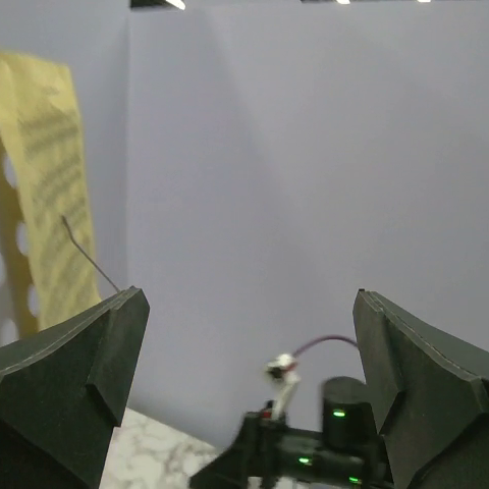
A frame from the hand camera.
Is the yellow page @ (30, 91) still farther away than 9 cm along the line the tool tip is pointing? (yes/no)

yes

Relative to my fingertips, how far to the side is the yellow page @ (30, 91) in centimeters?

left: 13.8 cm

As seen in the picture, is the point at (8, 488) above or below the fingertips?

below

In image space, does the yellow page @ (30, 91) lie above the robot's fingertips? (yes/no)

yes

